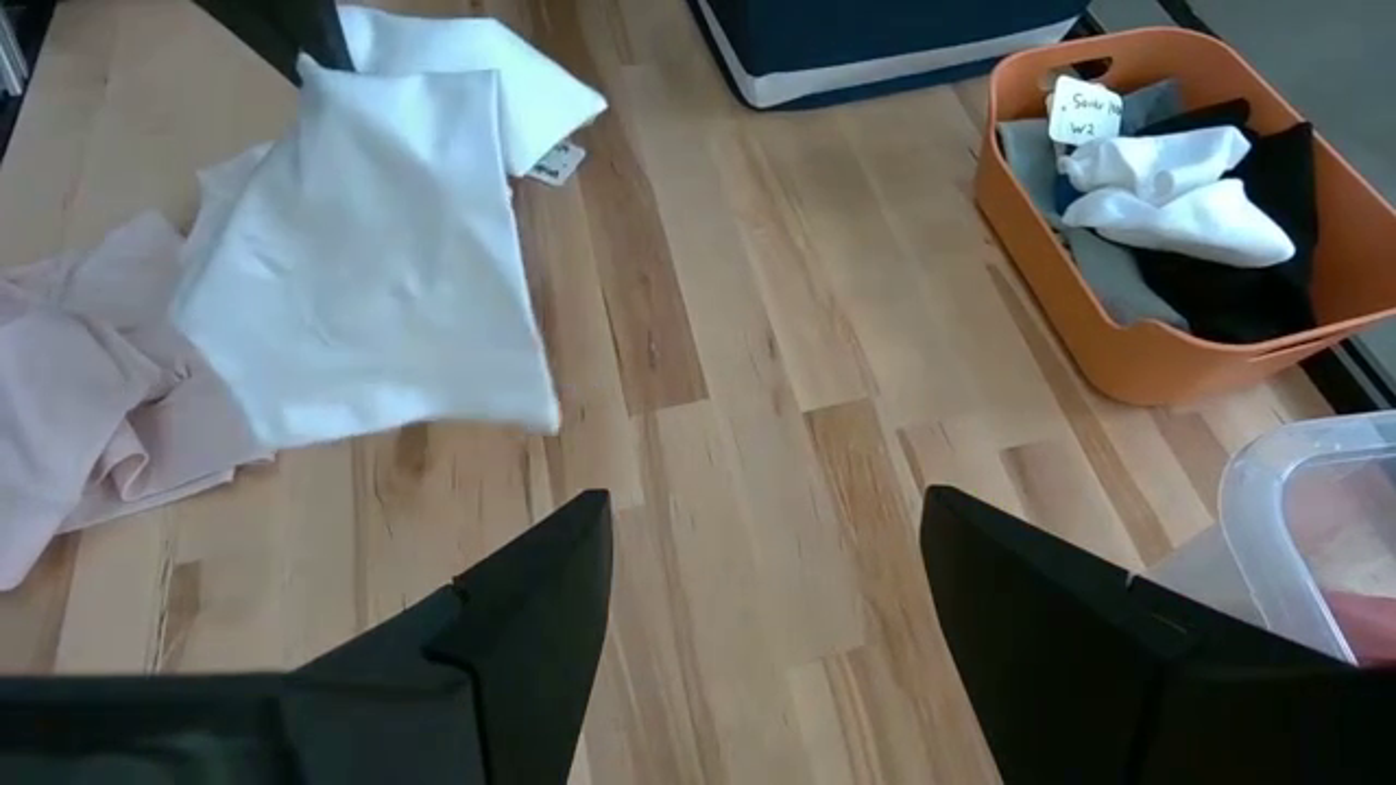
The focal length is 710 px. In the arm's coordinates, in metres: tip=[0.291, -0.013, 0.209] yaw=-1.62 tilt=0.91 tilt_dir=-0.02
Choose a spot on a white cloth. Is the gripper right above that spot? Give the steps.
White cloth: pixel (1209, 225)
Spot straight below the gripper: (759, 710)
Error right in the picture ~ 0.211 m
Error up in the picture ~ 0.190 m
Picture right, in the arm's axes = (cos(yaw), sin(yaw)) = (cos(-1.62), sin(-1.62)) = (-0.049, -0.999)
Picture up, in the arm's axes = (-sin(yaw), cos(yaw)) = (0.999, -0.049)
Move = error right * picture right + error up * picture up = 0.211 * (-0.049, -0.999) + 0.190 * (0.999, -0.049) = (0.179, -0.220) m
Target = tip + move = (0.291, -0.013) + (0.179, -0.220) = (0.470, -0.233) m
Distance to move = sqrt(0.179**2 + (-0.220)**2) = 0.284 m
Lined up (within 0.02 m)? 0.284 >= 0.02, so no
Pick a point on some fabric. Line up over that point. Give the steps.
Fabric: pixel (352, 306)
Spot straight below the gripper: (759, 710)
Error right in the picture ~ -0.149 m
Error up in the picture ~ 0.125 m
Picture right, in the arm's axes = (cos(yaw), sin(yaw)) = (cos(-1.62), sin(-1.62)) = (-0.049, -0.999)
Picture up, in the arm's axes = (-sin(yaw), cos(yaw)) = (0.999, -0.049)
Move = error right * picture right + error up * picture up = -0.149 * (-0.049, -0.999) + 0.125 * (0.999, -0.049) = (0.132, 0.143) m
Target = tip + move = (0.291, -0.013) + (0.132, 0.143) = (0.423, 0.130) m
Distance to move = sqrt(0.132**2 + 0.143**2) = 0.195 m
Lined up to begin with (within 0.02 m)? 0.195 >= 0.02, so no
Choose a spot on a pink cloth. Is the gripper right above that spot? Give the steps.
Pink cloth: pixel (123, 426)
Spot straight below the gripper: (759, 710)
Error right in the picture ~ -0.296 m
Error up in the picture ~ 0.119 m
Picture right, in the arm's axes = (cos(yaw), sin(yaw)) = (cos(-1.62), sin(-1.62)) = (-0.049, -0.999)
Picture up, in the arm's axes = (-sin(yaw), cos(yaw)) = (0.999, -0.049)
Move = error right * picture right + error up * picture up = -0.296 * (-0.049, -0.999) + 0.119 * (0.999, -0.049) = (0.133, 0.290) m
Target = tip + move = (0.291, -0.013) + (0.133, 0.290) = (0.424, 0.277) m
Distance to move = sqrt(0.133**2 + 0.290**2) = 0.319 m
Lined up (within 0.02 m)? 0.319 >= 0.02, so no
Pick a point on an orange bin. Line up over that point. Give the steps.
Orange bin: pixel (1146, 363)
Spot straight below the gripper: (759, 710)
Error right in the picture ~ 0.186 m
Error up in the picture ~ 0.142 m
Picture right, in the arm's axes = (cos(yaw), sin(yaw)) = (cos(-1.62), sin(-1.62)) = (-0.049, -0.999)
Picture up, in the arm's axes = (-sin(yaw), cos(yaw)) = (0.999, -0.049)
Move = error right * picture right + error up * picture up = 0.186 * (-0.049, -0.999) + 0.142 * (0.999, -0.049) = (0.133, -0.193) m
Target = tip + move = (0.291, -0.013) + (0.133, -0.193) = (0.424, -0.206) m
Distance to move = sqrt(0.133**2 + (-0.193)**2) = 0.234 m
Lined up to begin with (within 0.02 m)? 0.234 >= 0.02, so no
